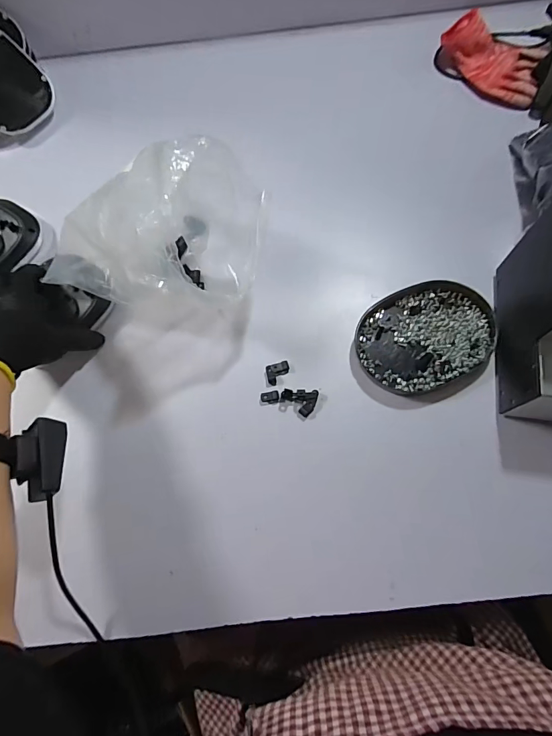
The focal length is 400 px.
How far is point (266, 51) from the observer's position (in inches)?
28.72

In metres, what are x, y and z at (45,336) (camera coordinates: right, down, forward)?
(-0.254, -0.034, 0.437)

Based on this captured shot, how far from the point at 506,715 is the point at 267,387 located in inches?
12.59

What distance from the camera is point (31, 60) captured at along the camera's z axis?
0.59 m

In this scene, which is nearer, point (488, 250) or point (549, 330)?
point (549, 330)

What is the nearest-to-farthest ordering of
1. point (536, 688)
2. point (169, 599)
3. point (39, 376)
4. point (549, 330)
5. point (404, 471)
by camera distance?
1. point (536, 688)
2. point (549, 330)
3. point (169, 599)
4. point (404, 471)
5. point (39, 376)

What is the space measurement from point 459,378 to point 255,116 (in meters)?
0.67

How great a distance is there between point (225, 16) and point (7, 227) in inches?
21.13

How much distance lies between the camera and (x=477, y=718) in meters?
0.23

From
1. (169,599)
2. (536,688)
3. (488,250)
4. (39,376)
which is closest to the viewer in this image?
(536,688)

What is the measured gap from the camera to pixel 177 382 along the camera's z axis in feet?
1.49

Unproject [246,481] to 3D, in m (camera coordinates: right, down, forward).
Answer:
(-0.032, 0.122, 0.420)

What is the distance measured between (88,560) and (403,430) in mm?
353

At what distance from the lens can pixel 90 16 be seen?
0.62 meters

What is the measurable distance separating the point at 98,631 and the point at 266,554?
172 millimetres

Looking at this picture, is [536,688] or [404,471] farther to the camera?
[404,471]

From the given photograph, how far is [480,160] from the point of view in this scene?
22.95 inches

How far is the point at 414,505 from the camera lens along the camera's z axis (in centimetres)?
41.4

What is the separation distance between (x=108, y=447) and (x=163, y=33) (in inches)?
28.21

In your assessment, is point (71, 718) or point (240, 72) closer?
point (71, 718)

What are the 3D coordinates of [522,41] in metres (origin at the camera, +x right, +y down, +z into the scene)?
(0.349, -0.462, 0.565)

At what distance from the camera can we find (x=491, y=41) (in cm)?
55.9

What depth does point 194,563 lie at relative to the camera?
15.57 inches
